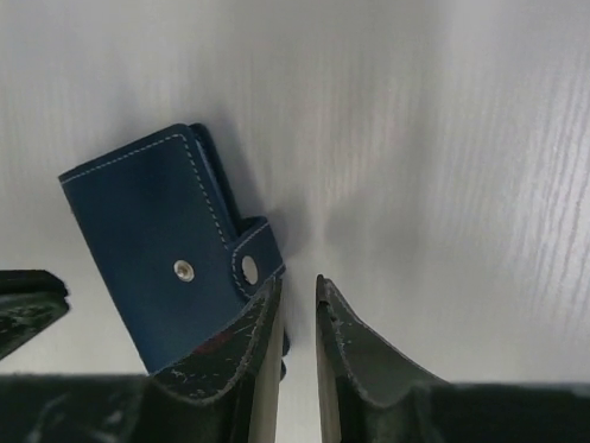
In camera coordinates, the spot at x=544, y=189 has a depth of 15.0 centimetres.
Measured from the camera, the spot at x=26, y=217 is 23.3 centimetres away.
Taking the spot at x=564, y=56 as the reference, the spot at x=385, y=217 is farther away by 3.3 centimetres.
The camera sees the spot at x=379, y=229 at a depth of 17.3 centimetres.
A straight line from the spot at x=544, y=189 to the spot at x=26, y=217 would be 23.1 centimetres long.
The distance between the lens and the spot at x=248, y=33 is 17.0 centimetres.
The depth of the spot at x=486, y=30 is 14.4 centimetres.
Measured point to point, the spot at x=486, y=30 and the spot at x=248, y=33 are 8.2 centimetres apart.
